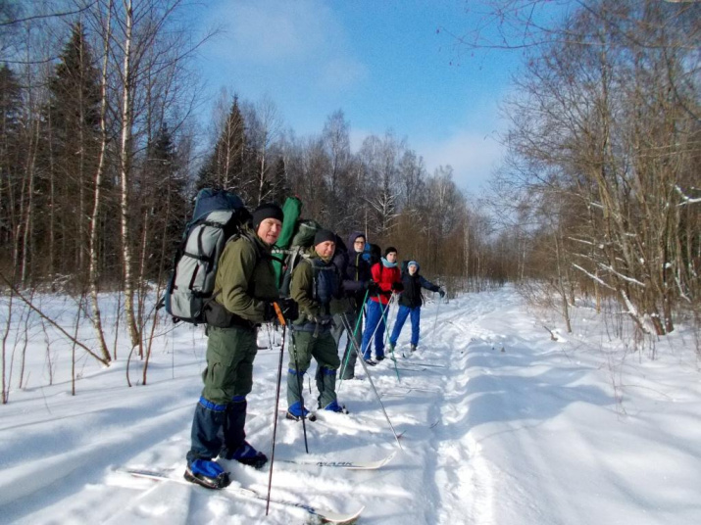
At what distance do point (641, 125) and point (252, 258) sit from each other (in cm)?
827

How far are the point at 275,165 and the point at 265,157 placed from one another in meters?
2.87

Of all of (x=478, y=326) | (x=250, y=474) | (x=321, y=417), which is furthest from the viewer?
(x=478, y=326)

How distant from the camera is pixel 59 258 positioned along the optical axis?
681 cm

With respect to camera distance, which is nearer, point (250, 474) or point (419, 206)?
point (250, 474)

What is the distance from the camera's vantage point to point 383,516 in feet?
8.15

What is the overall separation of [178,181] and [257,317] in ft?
26.2

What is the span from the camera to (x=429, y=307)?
1873 cm

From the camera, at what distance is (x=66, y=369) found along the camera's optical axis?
21.8ft

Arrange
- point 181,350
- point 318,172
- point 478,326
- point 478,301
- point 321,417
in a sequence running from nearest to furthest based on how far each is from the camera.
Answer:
point 321,417
point 181,350
point 478,326
point 478,301
point 318,172

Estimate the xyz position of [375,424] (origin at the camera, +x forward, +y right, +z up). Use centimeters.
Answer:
(398, 25, -160)

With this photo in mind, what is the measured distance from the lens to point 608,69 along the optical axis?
7.94 meters

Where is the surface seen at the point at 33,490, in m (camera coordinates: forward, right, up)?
(2.38, -1.86, -1.34)

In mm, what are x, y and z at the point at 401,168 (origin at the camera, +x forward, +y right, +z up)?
(36375, 4579, 8410)

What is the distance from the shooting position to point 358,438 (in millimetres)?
3645

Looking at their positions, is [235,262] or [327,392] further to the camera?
[327,392]

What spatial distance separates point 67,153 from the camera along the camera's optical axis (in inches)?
307

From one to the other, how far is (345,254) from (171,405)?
2.53 metres

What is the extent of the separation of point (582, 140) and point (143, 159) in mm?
9174

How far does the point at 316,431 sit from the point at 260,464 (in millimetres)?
807

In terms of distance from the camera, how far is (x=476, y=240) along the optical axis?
3759 cm

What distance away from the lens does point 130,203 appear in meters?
7.37

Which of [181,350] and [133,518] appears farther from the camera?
[181,350]
